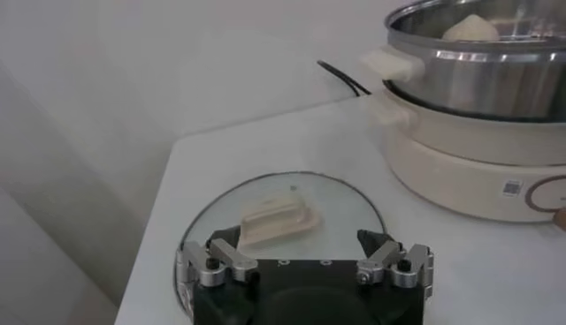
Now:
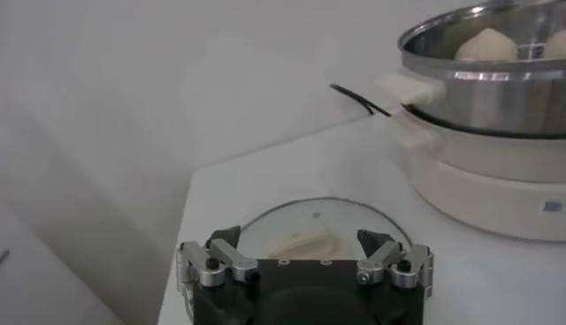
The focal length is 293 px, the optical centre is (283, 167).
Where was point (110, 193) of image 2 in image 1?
[83, 156]
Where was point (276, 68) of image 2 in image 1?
[263, 39]
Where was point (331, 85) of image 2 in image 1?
[317, 61]
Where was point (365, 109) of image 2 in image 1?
[351, 90]
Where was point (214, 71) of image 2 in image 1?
[199, 37]
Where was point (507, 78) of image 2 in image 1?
[485, 59]
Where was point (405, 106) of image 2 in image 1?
[385, 83]
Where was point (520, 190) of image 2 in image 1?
[486, 171]
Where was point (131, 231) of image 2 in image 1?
[104, 197]
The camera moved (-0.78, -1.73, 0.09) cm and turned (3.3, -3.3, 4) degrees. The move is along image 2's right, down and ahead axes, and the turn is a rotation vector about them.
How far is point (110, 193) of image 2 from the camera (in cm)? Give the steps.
In image 1: (83, 156)
Lens distortion: small
With the camera's turn undone = (83, 156) rotated by (-3.3, 3.3, -4) degrees = (107, 186)
Parallax in y = 186 - 193 = -7 px, too small to triangulate
Depth by eye ≈ 64.9 cm
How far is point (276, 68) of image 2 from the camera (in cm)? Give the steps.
In image 1: (263, 39)
Lens distortion: small
With the camera's turn undone = (263, 39) rotated by (-3.3, 3.3, -4) degrees = (272, 60)
Parallax in y = 60 - 68 = -8 px, too small to triangulate
Depth by eye ≈ 58.9 cm
